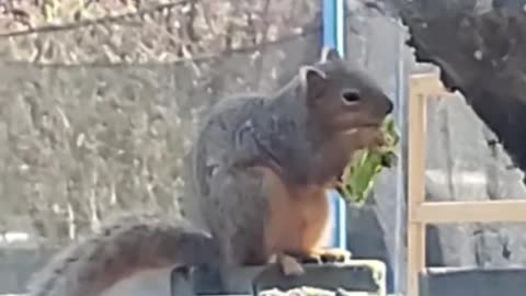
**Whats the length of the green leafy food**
About 5.5 centimeters

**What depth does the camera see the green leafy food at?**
About 103.1 centimeters

